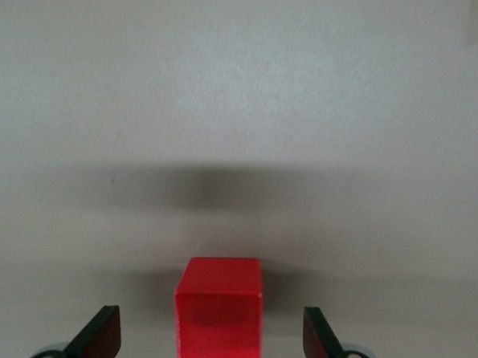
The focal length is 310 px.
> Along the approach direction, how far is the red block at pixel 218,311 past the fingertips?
7 millimeters.
